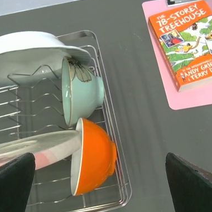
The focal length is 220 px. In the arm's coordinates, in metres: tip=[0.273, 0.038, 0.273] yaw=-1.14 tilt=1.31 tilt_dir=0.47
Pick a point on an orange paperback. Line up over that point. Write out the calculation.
Orange paperback: at (196, 39)
Spot straight below the gripper: (121, 200)
Offset right in the picture ≈ 0.170 m
Offset up in the picture ≈ 0.317 m
Picture right, in the arm's axes = (cos(yaw), sin(yaw)) = (cos(-1.14), sin(-1.14)) = (0.418, -0.909)
Picture up, in the arm's axes = (-sin(yaw), cos(yaw)) = (0.909, 0.418)
Move = offset right × picture right + offset up × picture up = 0.170 × (0.418, -0.909) + 0.317 × (0.909, 0.418) = (0.359, -0.022) m
New position = tip + move = (0.273, 0.038) + (0.359, -0.022) = (0.632, 0.016) m
Length of the move = √(0.359² + (-0.022)²) = 0.360 m
Lined up to begin with (within 0.02 m)? 0.360 ≥ 0.02, so no
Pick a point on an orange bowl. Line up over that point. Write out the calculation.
Orange bowl: at (97, 156)
Spot straight below the gripper: (121, 200)
Offset right in the picture ≈ -0.024 m
Offset up in the picture ≈ 0.043 m
Picture right, in the arm's axes = (cos(yaw), sin(yaw)) = (cos(-1.14), sin(-1.14)) = (0.418, -0.909)
Picture up, in the arm's axes = (-sin(yaw), cos(yaw)) = (0.909, 0.418)
Move = offset right × picture right + offset up × picture up = -0.024 × (0.418, -0.909) + 0.043 × (0.909, 0.418) = (0.029, 0.040) m
New position = tip + move = (0.273, 0.038) + (0.029, 0.040) = (0.302, 0.078) m
Length of the move = √(0.029² + 0.040²) = 0.049 m
Lined up to begin with (within 0.02 m)? 0.049 ≥ 0.02, so no
